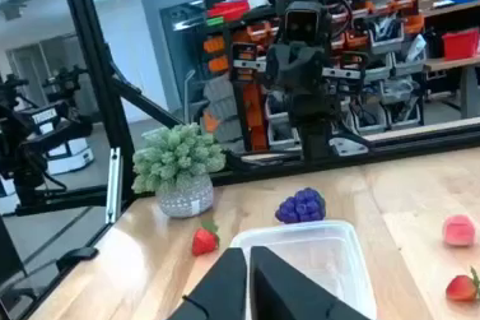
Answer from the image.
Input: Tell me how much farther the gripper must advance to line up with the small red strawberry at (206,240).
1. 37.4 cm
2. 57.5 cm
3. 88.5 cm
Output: 1
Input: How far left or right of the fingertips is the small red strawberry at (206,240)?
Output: Left by 0.6 cm.
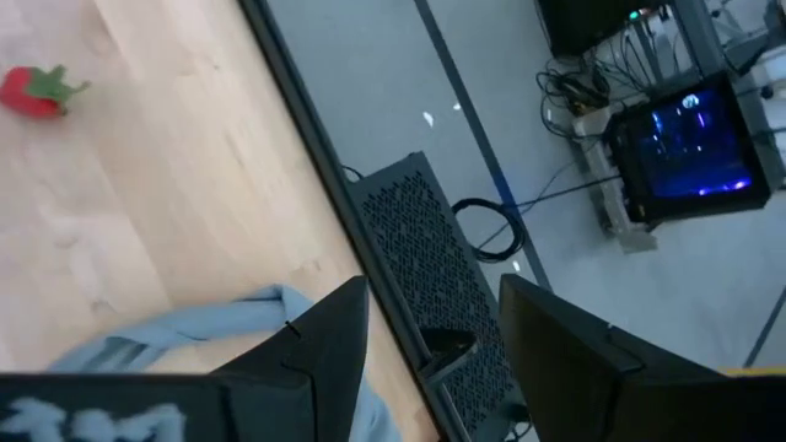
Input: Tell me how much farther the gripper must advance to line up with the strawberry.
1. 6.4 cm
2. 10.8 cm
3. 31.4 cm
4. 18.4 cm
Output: 4
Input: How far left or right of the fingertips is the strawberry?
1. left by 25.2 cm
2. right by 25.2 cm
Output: 1
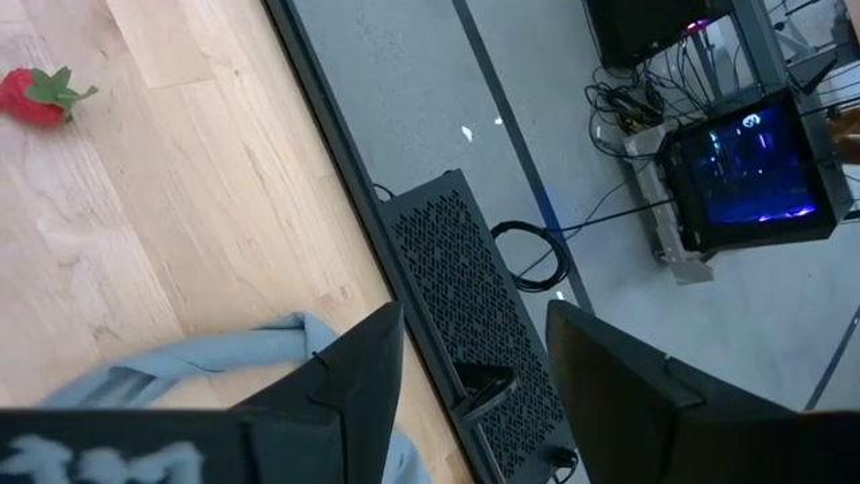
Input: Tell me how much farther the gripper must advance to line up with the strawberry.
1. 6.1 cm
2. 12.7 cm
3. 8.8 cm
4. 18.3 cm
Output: 4
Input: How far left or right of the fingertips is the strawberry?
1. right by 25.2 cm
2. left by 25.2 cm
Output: 2
